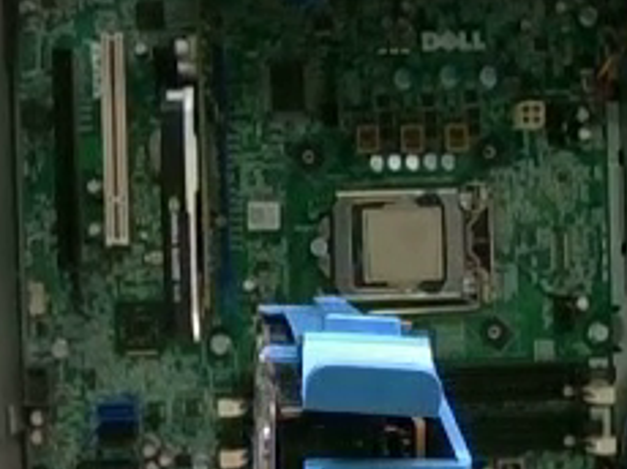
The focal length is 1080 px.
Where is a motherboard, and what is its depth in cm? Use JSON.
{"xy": [241, 137], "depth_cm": 44.4}
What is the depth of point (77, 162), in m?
0.44
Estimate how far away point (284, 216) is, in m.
0.45
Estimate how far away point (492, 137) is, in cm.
44.6
